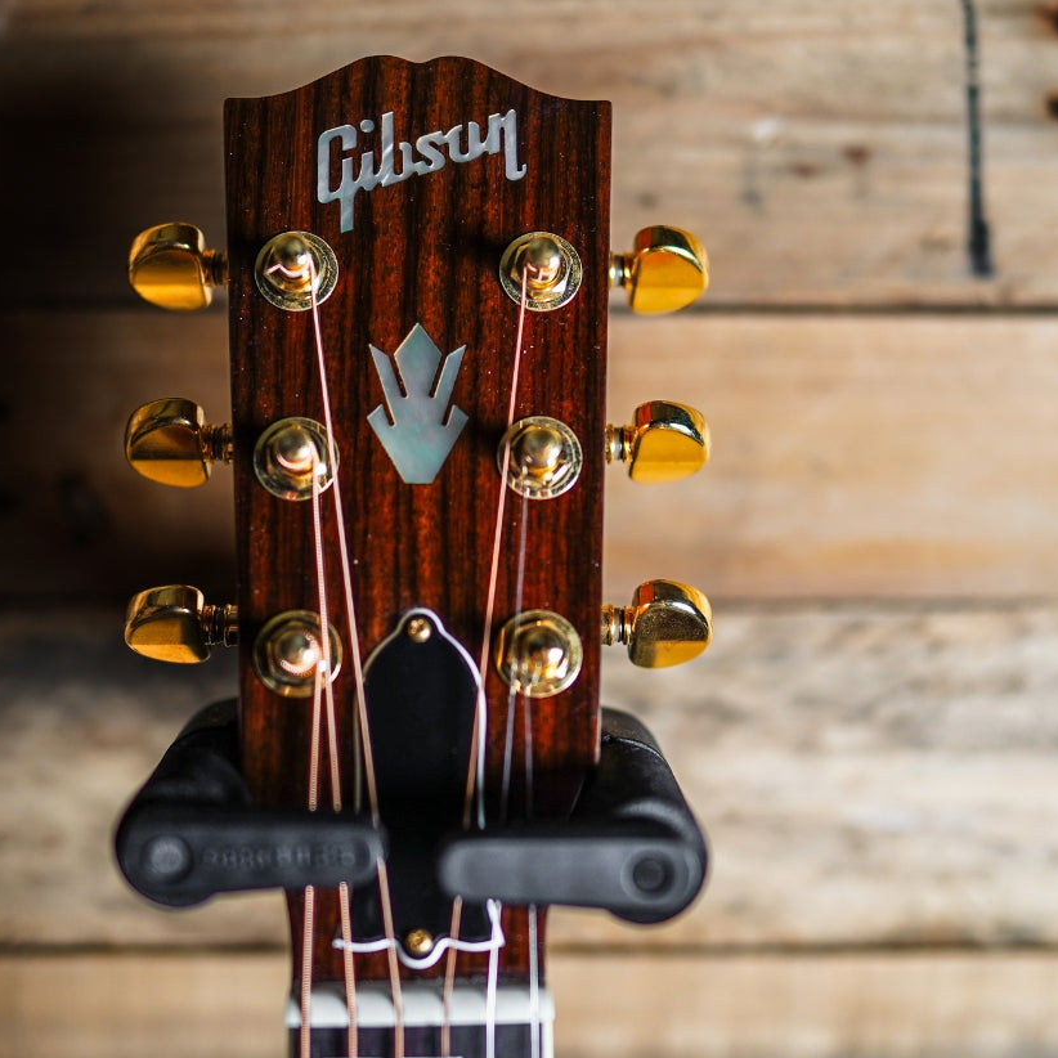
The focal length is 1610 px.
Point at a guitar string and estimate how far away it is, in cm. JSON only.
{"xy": [532, 978], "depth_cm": 28.0}
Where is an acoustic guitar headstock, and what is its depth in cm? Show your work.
Location: (420, 475)
Endpoints: (420, 64), (420, 976)
Span in the image = 976 - 64 = 912 px
Actual span ~ 15.2 cm
Distance = focal length * actual span / span in the image = 1610 * 15.2 / 912 = 26.8 cm
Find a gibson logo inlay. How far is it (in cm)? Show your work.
Location: (408, 156)
Endpoints: (317, 173), (516, 134)
Span in the image = sqrt((516 - 317)**2 + (173 - 134)**2) = 203 px
Actual span ~ 3.4 cm
Distance = focal length * actual span / span in the image = 1610 * 3.4 / 203 = 27.0 cm
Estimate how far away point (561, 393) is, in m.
0.267
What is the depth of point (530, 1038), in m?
0.280
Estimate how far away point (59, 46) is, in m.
0.341
